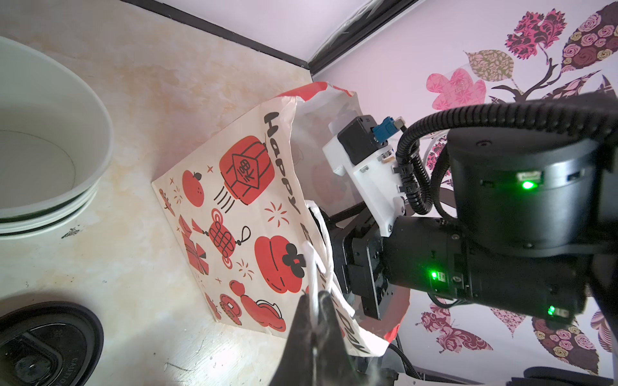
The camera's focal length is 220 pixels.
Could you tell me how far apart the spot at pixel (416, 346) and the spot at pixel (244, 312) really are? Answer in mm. About 717 mm.
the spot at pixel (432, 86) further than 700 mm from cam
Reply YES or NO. NO.
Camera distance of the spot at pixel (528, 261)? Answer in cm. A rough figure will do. About 12 cm.
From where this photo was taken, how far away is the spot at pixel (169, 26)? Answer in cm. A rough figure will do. About 36 cm.
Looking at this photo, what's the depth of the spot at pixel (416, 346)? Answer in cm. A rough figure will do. About 71 cm.
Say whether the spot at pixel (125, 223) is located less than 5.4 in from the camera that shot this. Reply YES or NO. NO.
